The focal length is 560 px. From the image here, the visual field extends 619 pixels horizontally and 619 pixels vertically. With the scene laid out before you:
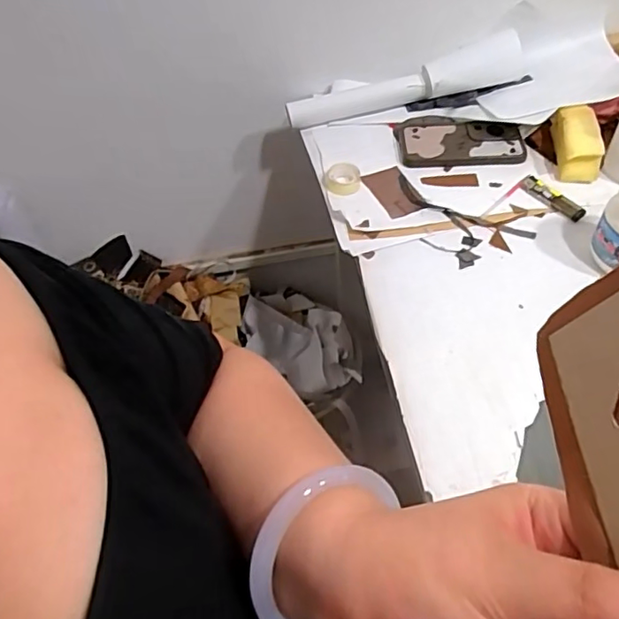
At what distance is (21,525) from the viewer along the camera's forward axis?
23.0 centimetres

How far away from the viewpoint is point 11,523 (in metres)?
0.23

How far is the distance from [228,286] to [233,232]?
0.325 feet

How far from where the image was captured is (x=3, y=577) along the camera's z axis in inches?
8.71

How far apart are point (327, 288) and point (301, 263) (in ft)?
0.28

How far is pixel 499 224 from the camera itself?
634 mm

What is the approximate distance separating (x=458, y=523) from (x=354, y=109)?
653mm

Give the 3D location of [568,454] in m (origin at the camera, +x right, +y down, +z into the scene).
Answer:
(0.108, 0.058, 0.232)

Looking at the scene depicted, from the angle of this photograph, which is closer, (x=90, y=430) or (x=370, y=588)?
(x=370, y=588)

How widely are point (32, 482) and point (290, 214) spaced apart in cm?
80.2

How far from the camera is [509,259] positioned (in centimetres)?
60.6

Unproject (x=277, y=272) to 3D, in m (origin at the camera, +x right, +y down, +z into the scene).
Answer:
(-0.059, -0.081, 1.121)

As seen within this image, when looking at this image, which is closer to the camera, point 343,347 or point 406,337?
point 406,337

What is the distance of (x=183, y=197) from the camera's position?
94.7 centimetres

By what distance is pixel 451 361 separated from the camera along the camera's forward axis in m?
0.54

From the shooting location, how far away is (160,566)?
27.1 centimetres

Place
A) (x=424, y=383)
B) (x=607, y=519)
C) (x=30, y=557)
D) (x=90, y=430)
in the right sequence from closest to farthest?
(x=607, y=519)
(x=30, y=557)
(x=90, y=430)
(x=424, y=383)

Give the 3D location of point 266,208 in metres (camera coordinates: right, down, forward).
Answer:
(-0.073, -0.186, 0.990)

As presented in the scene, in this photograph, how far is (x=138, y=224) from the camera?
0.98 m

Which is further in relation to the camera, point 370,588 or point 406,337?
point 406,337

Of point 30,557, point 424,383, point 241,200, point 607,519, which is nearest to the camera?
point 607,519

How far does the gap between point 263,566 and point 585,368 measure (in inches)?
7.09

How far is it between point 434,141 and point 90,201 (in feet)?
1.85
